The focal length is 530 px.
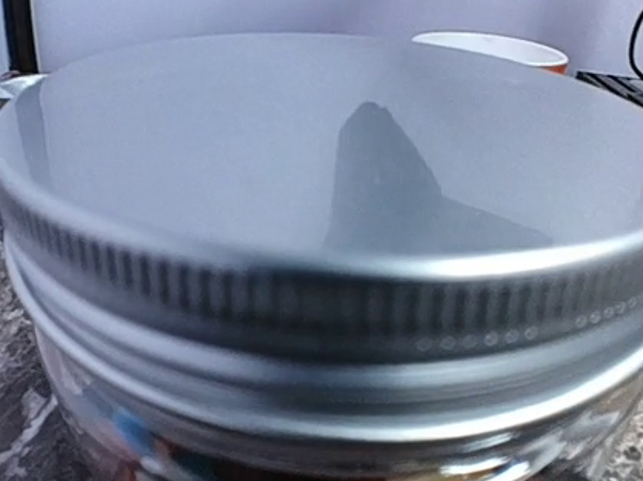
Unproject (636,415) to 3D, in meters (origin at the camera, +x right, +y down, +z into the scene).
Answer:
(0.099, 0.057, 0.141)

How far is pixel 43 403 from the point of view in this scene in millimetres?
147

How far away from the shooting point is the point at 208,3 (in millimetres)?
575

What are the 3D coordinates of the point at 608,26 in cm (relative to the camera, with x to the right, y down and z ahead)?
(33.9, -24.9, 52.4)

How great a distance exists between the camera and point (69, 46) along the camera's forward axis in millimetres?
623

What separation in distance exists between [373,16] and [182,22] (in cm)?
23.1

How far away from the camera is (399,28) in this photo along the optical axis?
0.563m

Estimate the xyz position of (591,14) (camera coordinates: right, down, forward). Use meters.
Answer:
(0.316, -0.260, 0.521)

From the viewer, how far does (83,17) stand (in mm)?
601

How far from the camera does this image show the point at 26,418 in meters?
0.140

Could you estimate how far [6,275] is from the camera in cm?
20.5

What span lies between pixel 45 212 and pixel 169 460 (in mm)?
28

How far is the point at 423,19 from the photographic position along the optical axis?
21.80 inches

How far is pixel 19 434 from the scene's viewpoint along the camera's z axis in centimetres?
13.5
